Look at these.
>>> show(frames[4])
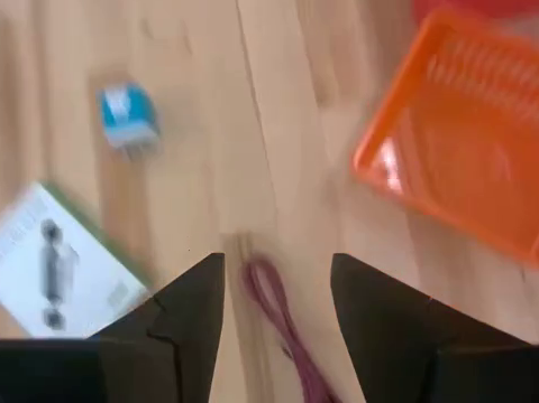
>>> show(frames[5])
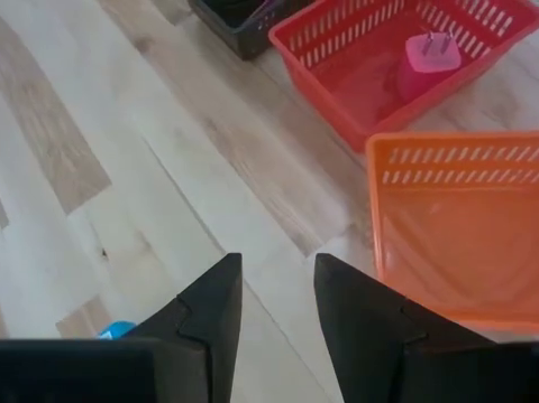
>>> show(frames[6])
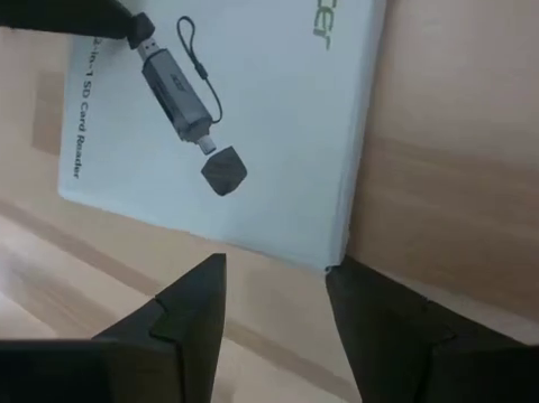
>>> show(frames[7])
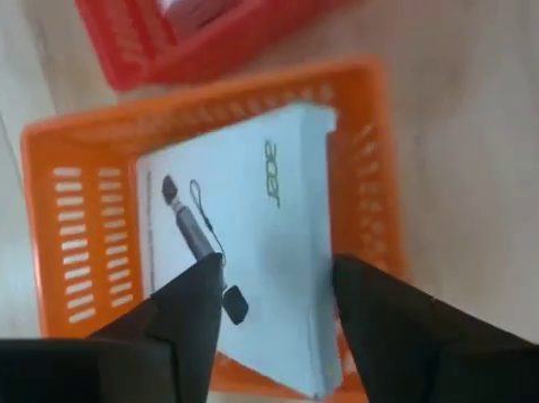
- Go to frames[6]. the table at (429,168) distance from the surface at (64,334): 18.9 cm
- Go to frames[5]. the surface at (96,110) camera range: 33.0 cm
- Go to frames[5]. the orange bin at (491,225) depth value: 26.2 cm
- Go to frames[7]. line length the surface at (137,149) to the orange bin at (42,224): 5.5 cm
